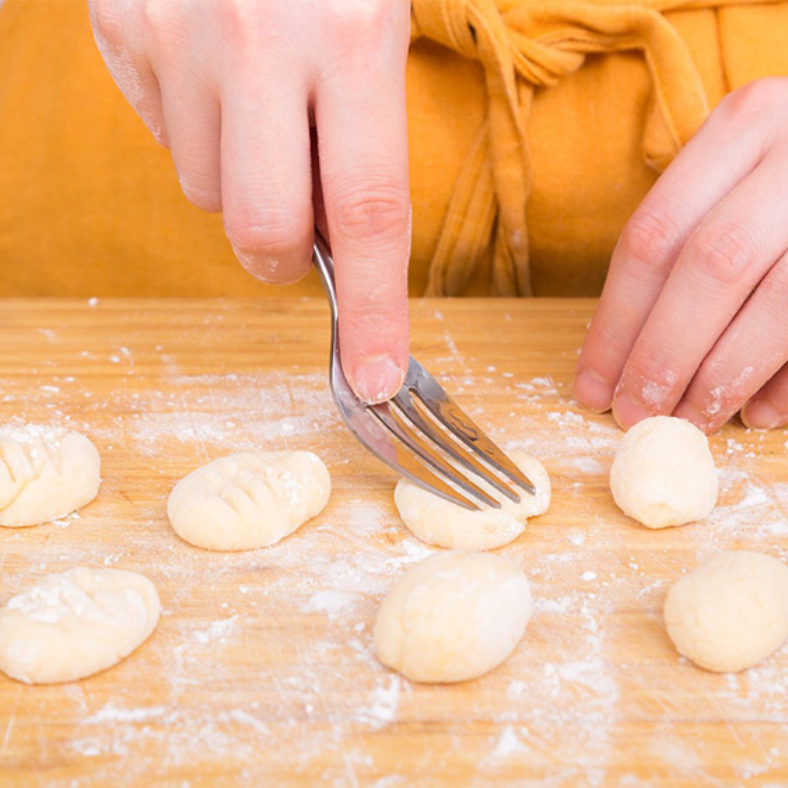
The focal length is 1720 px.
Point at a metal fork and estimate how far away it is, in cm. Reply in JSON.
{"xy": [420, 426], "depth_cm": 43.0}
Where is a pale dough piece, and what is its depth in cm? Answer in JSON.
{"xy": [72, 624], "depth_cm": 36.7}
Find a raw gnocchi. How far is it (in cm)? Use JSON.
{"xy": [17, 477], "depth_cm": 41.3}
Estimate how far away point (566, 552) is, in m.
0.411
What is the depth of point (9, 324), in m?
0.522
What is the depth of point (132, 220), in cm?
56.6
